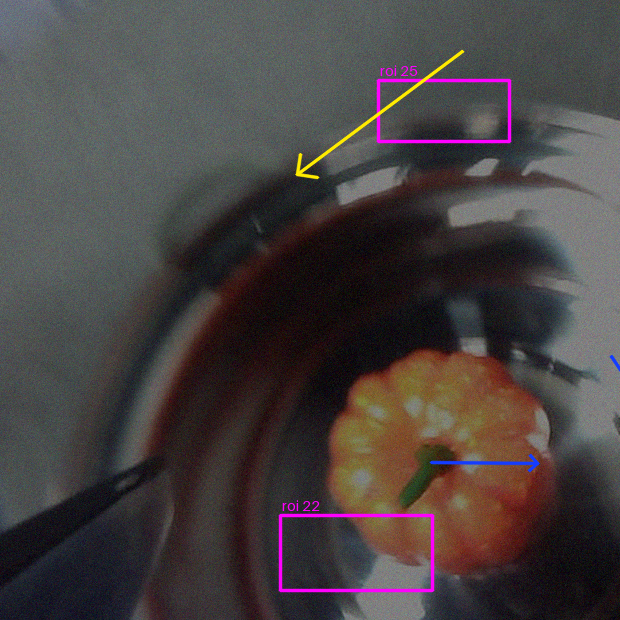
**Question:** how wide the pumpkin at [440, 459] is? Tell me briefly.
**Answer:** Close to 75 mm.

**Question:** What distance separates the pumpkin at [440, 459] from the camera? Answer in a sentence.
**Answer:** I'd estimate 215 mm.

